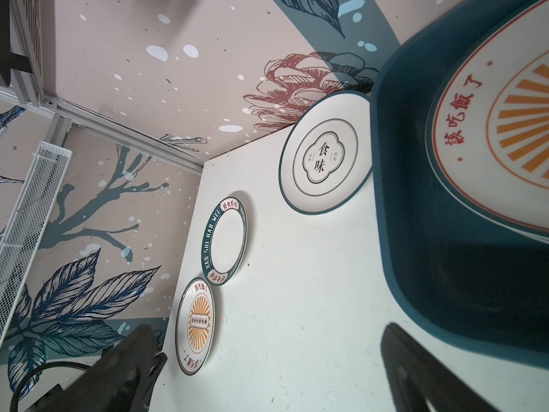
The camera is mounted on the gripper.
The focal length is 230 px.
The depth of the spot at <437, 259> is 0.216 meters.
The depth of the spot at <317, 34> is 0.292 meters.
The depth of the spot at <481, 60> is 0.197 meters.
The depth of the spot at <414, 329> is 0.228 meters.
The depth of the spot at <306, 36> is 0.297 meters.
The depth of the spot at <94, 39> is 0.357 meters.
